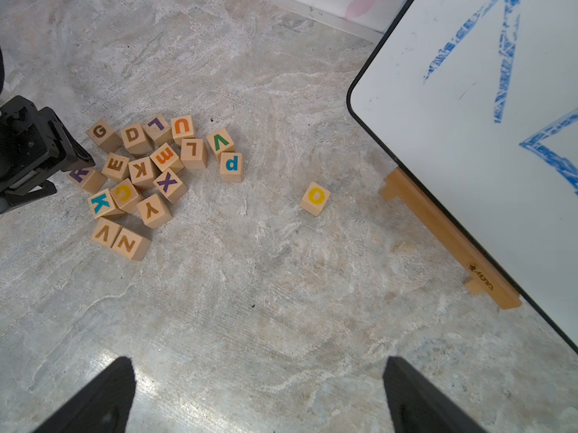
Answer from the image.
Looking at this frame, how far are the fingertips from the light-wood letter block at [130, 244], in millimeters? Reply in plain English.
About 293 mm from the light-wood letter block at [130, 244].

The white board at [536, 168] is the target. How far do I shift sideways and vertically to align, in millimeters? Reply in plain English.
Just 252 mm right and 20 mm up.

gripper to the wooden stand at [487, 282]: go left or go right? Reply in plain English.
The answer is right.

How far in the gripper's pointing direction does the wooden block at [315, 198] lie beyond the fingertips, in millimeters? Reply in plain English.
259 mm.

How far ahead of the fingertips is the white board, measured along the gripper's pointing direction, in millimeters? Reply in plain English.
178 mm along the approach axis.

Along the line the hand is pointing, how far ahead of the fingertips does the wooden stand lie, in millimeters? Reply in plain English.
178 mm in the pointing direction.

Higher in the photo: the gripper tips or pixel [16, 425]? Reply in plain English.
The gripper tips are higher in the photo.

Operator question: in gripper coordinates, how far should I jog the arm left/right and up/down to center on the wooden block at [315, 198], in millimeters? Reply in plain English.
Aligning the claw with the wooden block at [315, 198] in gripper coordinates takes 65 mm right and 42 mm down.

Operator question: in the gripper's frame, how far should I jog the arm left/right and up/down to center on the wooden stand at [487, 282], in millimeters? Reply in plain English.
To line the gripper up with the wooden stand at [487, 282] in its own frame, it should move 253 mm right and 103 mm down.

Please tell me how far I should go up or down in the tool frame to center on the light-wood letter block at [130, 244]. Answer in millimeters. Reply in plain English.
For the arm to point straight at the light-wood letter block at [130, 244], its up/down shift in the tool frame is 86 mm down.

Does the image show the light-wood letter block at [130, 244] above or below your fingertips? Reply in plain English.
In the image, the light-wood letter block at [130, 244] is above the fingertips.

